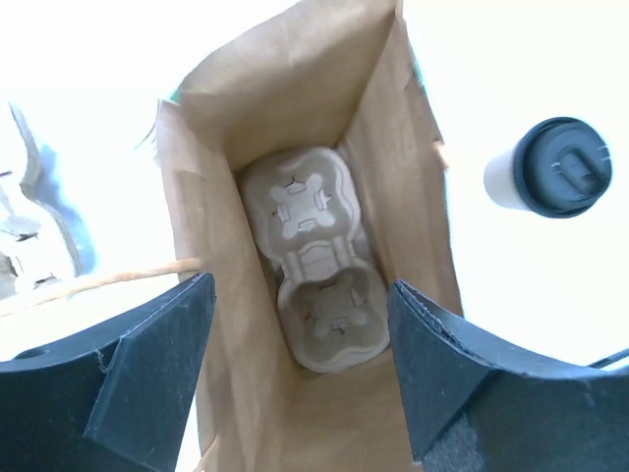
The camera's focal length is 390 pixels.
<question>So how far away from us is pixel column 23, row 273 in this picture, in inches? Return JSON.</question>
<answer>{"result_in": 14.8}</answer>
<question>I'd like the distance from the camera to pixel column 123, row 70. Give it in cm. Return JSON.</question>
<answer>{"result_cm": 39.3}</answer>
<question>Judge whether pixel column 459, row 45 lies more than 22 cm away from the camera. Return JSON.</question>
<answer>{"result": true}</answer>
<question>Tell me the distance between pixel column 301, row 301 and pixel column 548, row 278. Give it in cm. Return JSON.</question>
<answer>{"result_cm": 28.4}</answer>
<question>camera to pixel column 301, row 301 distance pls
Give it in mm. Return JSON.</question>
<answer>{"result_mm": 382}</answer>
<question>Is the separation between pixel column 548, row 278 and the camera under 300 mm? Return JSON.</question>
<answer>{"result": false}</answer>
